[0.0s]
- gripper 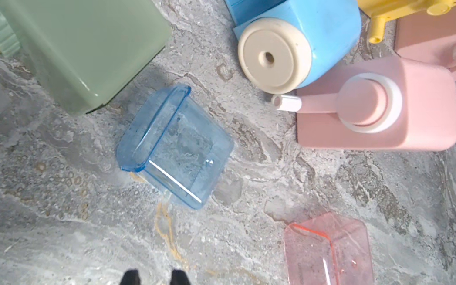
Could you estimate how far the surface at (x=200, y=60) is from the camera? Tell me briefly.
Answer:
The surface at (x=200, y=60) sits about 202 millimeters away.
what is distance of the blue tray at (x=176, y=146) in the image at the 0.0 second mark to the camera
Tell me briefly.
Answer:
Somewhere near 159 millimeters.
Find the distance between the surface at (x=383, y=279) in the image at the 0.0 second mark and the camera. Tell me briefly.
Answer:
Depth: 324 millimeters.
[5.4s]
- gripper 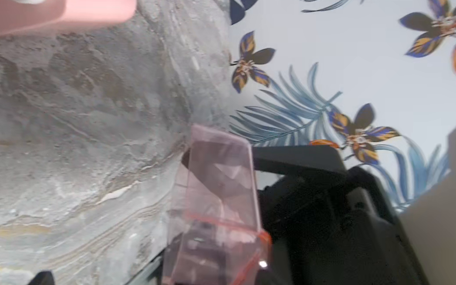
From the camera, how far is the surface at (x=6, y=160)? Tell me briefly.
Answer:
Roughly 160 millimeters from the viewpoint.
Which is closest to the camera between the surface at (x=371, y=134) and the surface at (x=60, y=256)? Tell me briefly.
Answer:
The surface at (x=60, y=256).
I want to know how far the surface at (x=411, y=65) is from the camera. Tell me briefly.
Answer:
Close to 640 millimeters.
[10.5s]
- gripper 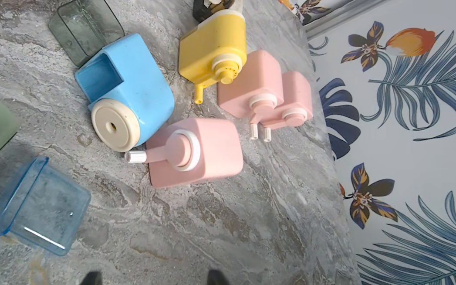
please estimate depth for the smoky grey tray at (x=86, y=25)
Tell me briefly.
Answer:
It's roughly 267 millimeters from the lens.
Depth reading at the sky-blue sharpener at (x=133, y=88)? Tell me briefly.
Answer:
I'd estimate 233 millimeters.
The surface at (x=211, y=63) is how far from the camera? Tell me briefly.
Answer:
351 millimeters, roughly.
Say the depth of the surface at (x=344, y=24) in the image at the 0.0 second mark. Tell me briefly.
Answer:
Around 202 millimeters.
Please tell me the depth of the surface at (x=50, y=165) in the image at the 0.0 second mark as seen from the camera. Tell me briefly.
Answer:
139 millimeters from the camera.
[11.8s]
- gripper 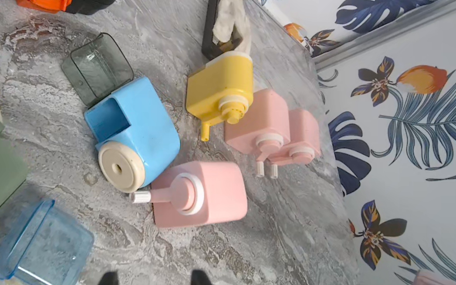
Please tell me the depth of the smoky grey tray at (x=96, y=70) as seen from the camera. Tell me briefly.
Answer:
Somewhere near 270 millimeters.
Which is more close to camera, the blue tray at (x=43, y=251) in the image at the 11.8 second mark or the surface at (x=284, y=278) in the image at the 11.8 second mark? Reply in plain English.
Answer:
Closer: the blue tray at (x=43, y=251) in the image at the 11.8 second mark
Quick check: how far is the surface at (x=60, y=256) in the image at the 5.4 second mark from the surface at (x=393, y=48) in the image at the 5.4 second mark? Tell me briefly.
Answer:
Around 666 millimeters.
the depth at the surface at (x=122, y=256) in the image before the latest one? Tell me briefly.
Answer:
Estimated at 252 millimeters.
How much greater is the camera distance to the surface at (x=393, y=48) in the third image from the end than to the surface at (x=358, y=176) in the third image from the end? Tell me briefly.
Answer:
My estimate is 458 millimeters.
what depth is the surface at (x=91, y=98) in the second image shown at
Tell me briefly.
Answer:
The depth is 234 millimeters.
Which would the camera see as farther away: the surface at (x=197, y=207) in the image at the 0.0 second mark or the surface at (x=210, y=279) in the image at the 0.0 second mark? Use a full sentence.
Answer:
The surface at (x=210, y=279) in the image at the 0.0 second mark sits farther back.
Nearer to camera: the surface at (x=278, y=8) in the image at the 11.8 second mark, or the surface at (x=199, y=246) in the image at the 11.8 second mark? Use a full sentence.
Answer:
That's the surface at (x=199, y=246) in the image at the 11.8 second mark.
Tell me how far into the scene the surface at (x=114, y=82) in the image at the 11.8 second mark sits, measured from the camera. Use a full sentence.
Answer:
The camera is 285 millimeters from the surface at (x=114, y=82) in the image at the 11.8 second mark.
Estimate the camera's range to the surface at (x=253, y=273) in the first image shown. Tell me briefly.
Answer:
Approximately 227 millimeters.
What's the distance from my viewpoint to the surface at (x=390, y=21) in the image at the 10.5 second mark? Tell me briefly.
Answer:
Roughly 831 millimeters from the viewpoint.
